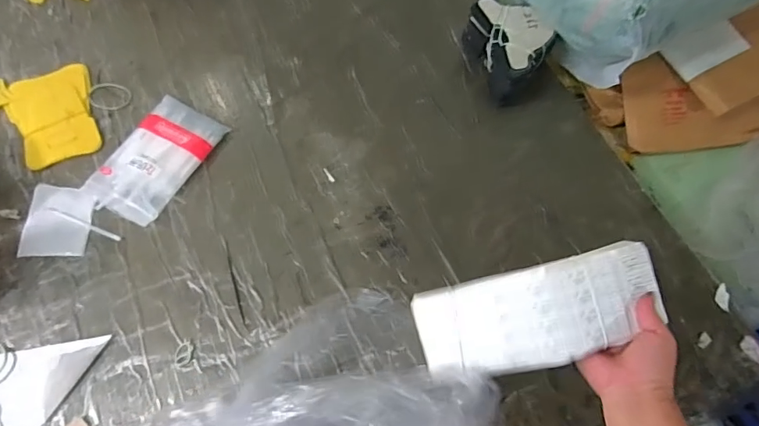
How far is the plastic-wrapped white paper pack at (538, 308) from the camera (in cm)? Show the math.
Edges: (421, 346), (658, 287)
Real size: about 25.7 cm
Apparent size = sqrt((658 - 421)^2 + (346 - 287)^2) = 244 px
Focal length: about 460 px
Distance from the camera = focal length * real size / apparent size = 460 * 25.7 / 244 = 48.5 cm
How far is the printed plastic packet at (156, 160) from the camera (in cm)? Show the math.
Edges: (183, 103), (95, 208)
Real size: about 18.9 cm
Apparent size = sqrt((183 - 95)^2 + (208 - 103)^2) = 137 px
Distance from the camera = focal length * real size / apparent size = 460 * 18.9 / 137 = 63.5 cm
